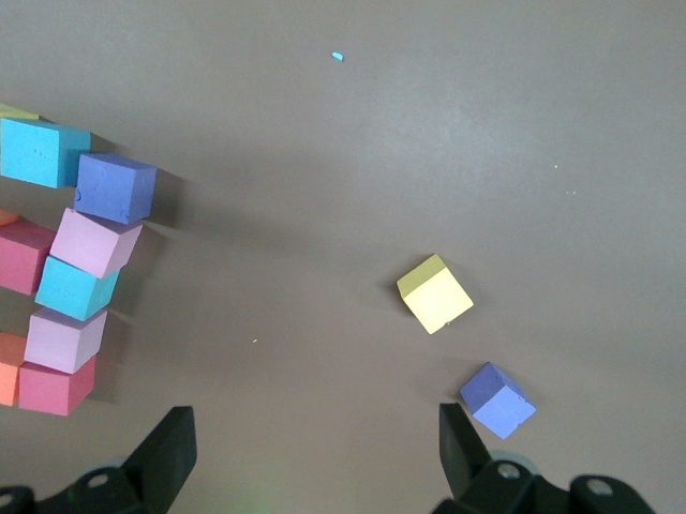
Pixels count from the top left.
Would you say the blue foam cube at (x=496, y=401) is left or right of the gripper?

Right

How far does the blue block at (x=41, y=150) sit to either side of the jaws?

12.0 inches left

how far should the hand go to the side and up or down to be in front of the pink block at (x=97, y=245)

10.3 inches left, 1.6 inches up

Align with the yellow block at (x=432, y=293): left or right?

Right

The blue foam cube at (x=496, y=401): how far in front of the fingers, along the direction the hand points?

Approximately 13.3 inches

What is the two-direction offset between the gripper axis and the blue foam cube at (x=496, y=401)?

8.1 inches right, 6.3 inches down

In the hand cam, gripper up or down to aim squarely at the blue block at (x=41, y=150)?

Up

